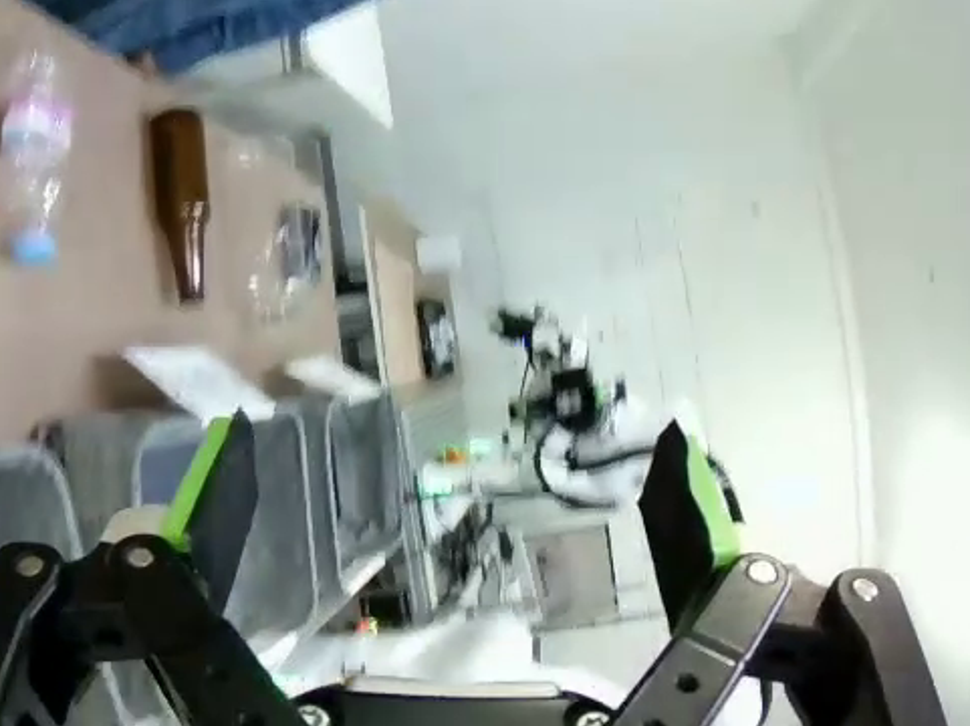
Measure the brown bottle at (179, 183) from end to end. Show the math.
Actual span ≈ 19.3 cm
Edge pixels: (174, 109), (189, 300)
Span in the image = √((189 - 174)² + (300 - 109)²) = 192 px
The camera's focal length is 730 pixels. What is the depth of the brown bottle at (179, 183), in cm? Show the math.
Distance from the camera = focal length · actual span / span in the image = 730 · 19.3 / 192 = 73.4 cm
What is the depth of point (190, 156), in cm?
70.9
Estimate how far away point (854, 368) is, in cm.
302.7
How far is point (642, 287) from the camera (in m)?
3.49
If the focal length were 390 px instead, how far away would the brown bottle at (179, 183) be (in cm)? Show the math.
Distance from the camera = focal length · actual span / span in the image = 390 · 19.3 / 192 = 39.2 cm
